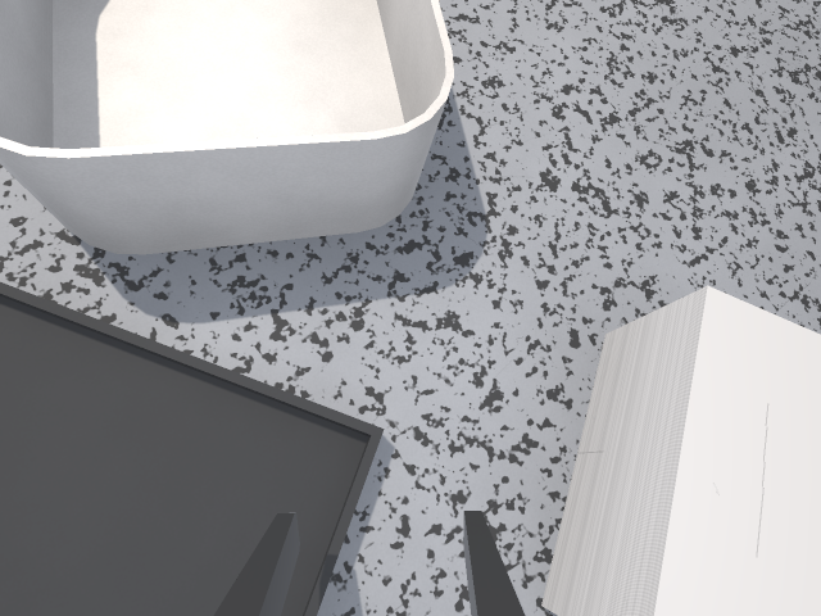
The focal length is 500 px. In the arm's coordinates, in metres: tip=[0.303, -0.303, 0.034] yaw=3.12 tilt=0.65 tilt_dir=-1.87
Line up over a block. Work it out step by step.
Block: pixel (697, 470)
Where the gripper would land if it went straight down: (365, 514)
Gap right in the image ≈ 0.070 m
Gap up in the image ≈ 0.011 m
Image right, in the arm's axes = (cos(yaw), sin(yaw)) = (cos(3.12), sin(3.12)) = (-1.000, 0.022)
Image up, in the arm's axes = (-sin(yaw), cos(yaw)) = (-0.022, -1.000)
Move = gap right · image right + gap up · image up = 0.070 · (-1.000, 0.022) + 0.011 · (-0.022, -1.000) = (-0.070, -0.009) m
New position = tip + move = (0.303, -0.303) + (-0.070, -0.009) = (0.233, -0.312) m
Distance to move = √((-0.070)² + (-0.009)²) = 0.071 m
Already lined up (within 0.02 m)? 0.071 ≥ 0.02, so no
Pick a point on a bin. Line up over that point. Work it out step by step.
Bin: pixel (214, 95)
Where the gripper would land if it went straight down: (365, 514)
Gap right in the image ≈ -0.054 m
Gap up in the image ≈ 0.136 m
Image right, in the arm's axes = (cos(yaw), sin(yaw)) = (cos(3.12), sin(3.12)) = (-1.000, 0.022)
Image up, in the arm's axes = (-sin(yaw), cos(yaw)) = (-0.022, -1.000)
Move = gap right · image right + gap up · image up = -0.054 · (-1.000, 0.022) + 0.136 · (-0.022, -1.000) = (0.051, -0.137) m
New position = tip + move = (0.303, -0.303) + (0.051, -0.137) = (0.354, -0.440) m
Distance to move = √(0.051² + (-0.137)²) = 0.146 m
Already lined up (within 0.02 m)? 0.146 ≥ 0.02, so no
